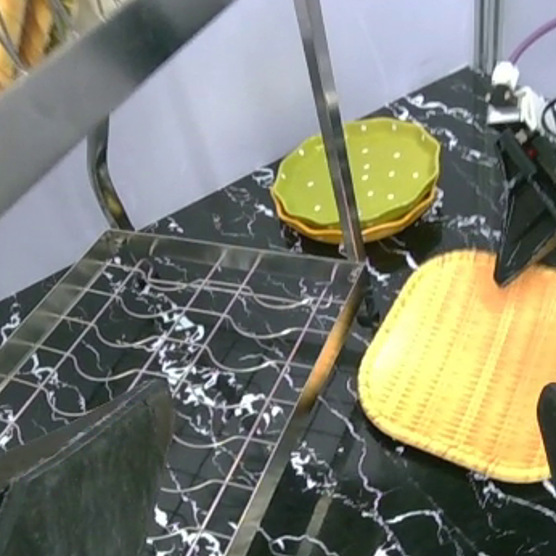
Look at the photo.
fingertips → the plate seen at (495,355) (inches) = 16.0
